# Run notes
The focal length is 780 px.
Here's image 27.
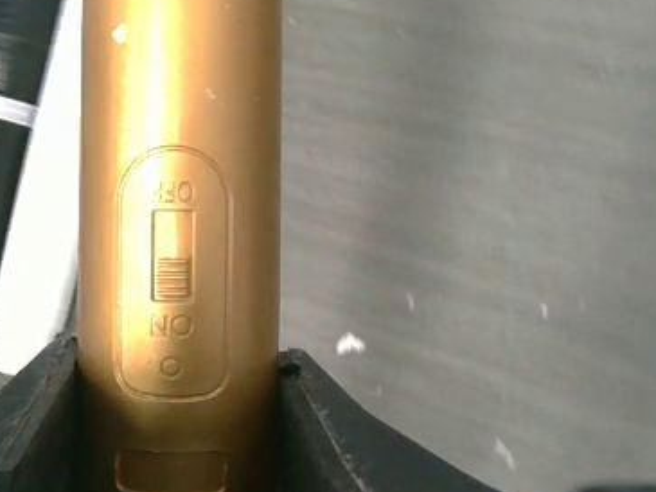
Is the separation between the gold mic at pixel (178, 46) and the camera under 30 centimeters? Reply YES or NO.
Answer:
YES
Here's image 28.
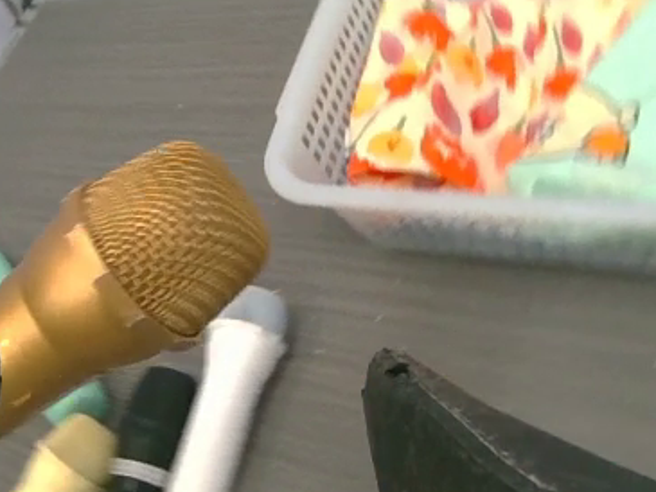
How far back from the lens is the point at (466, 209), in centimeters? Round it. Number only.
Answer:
40
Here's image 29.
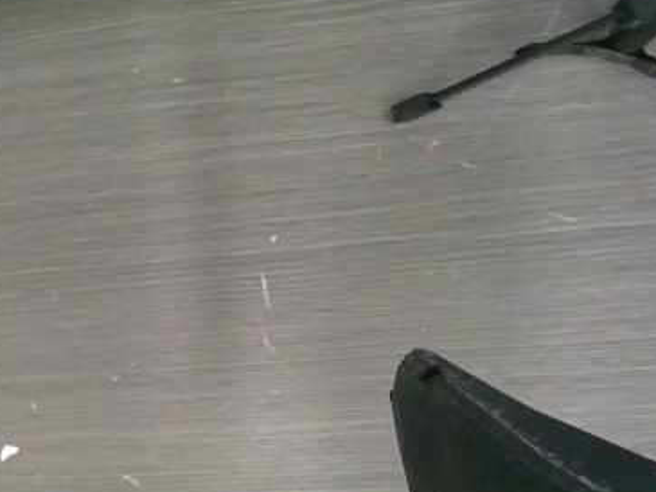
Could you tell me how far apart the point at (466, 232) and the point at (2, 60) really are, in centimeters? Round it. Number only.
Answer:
24
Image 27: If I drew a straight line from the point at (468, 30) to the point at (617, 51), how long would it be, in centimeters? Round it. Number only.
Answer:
5
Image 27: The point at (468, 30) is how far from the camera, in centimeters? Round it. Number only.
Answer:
30
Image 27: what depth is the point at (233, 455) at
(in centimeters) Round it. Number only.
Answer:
11
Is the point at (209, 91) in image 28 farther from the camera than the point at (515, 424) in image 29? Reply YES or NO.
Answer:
YES
